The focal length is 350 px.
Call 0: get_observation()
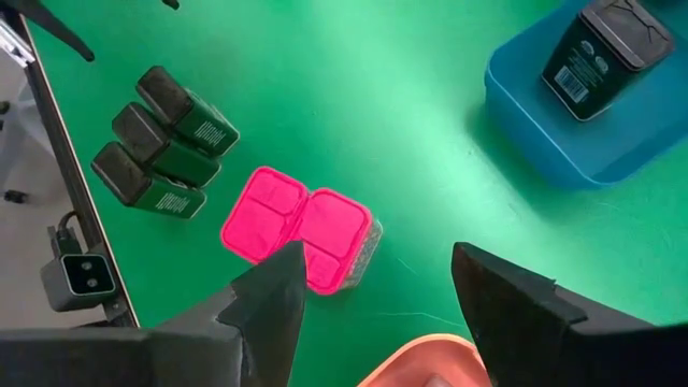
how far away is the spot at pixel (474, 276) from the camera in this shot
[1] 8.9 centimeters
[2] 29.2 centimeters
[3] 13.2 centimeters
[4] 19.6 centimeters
[1] 8.9 centimeters
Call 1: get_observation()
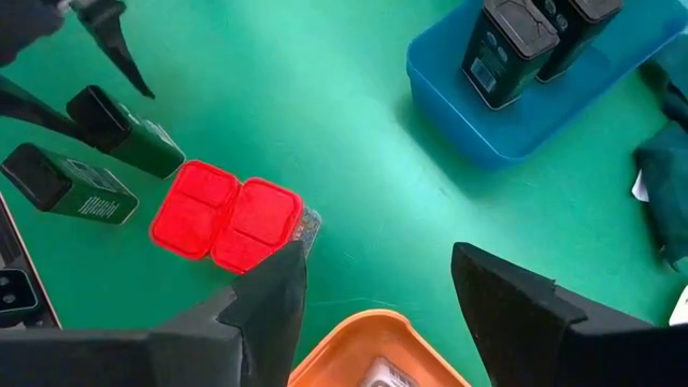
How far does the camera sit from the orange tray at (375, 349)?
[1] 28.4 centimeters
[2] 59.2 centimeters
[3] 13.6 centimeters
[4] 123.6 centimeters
[1] 28.4 centimeters
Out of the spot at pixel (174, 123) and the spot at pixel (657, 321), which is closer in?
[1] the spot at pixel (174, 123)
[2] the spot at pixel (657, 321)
[2] the spot at pixel (657, 321)
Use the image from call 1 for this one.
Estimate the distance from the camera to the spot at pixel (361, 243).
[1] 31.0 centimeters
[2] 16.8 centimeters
[1] 31.0 centimeters
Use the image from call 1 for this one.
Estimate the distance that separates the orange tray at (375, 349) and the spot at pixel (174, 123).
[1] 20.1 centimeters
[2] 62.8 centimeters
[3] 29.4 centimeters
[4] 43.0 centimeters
[3] 29.4 centimeters
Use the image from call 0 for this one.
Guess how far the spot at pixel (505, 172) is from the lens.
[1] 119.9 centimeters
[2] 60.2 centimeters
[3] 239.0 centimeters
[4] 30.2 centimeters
[4] 30.2 centimeters
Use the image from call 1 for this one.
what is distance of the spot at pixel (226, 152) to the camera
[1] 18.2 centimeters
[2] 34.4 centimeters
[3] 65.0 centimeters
[2] 34.4 centimeters
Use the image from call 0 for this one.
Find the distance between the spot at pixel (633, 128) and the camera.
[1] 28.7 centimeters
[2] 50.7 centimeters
[1] 28.7 centimeters
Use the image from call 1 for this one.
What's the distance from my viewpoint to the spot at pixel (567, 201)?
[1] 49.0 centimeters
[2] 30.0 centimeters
[2] 30.0 centimeters
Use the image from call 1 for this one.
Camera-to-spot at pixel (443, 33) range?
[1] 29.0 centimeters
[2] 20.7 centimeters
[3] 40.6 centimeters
[1] 29.0 centimeters
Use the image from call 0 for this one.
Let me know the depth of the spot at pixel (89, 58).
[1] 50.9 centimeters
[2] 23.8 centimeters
[2] 23.8 centimeters
